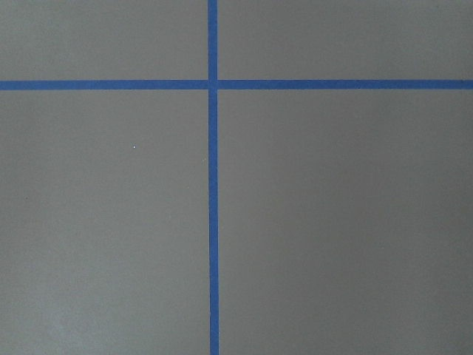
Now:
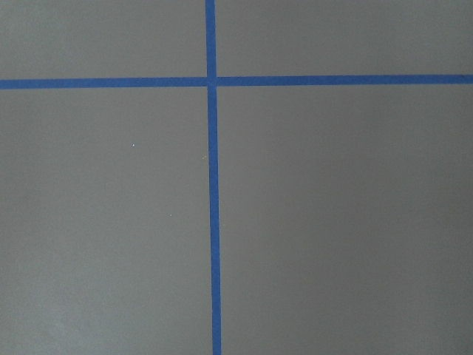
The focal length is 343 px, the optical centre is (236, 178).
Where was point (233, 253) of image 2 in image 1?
[233, 255]
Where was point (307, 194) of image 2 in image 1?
[306, 198]
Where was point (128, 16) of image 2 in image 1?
[131, 19]
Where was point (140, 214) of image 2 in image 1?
[141, 215]
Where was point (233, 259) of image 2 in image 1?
[233, 262]
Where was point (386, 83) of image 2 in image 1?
[387, 87]
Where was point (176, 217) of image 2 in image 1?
[176, 219]
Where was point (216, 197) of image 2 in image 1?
[216, 199]
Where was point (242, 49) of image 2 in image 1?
[243, 53]
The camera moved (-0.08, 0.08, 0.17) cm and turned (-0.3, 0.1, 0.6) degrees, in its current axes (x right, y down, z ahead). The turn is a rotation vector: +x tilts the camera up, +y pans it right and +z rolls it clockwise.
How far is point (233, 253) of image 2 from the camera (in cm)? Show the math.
Same point in image 1: (233, 255)
Lens distortion: small
Without the rotation = (233, 255) rotated by (0.3, -0.1, -0.6) degrees = (233, 253)
Disparity in x = 233 - 233 = 0 px, too small to triangulate
Depth by eye ≈ 38.2 cm
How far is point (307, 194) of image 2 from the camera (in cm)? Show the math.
Same point in image 1: (306, 198)
Lens distortion: small
Without the rotation = (306, 198) rotated by (0.3, -0.1, -0.6) degrees = (306, 195)
Disparity in x = 306 - 307 = -1 px, too small to triangulate
Depth by eye ≈ 37.5 cm
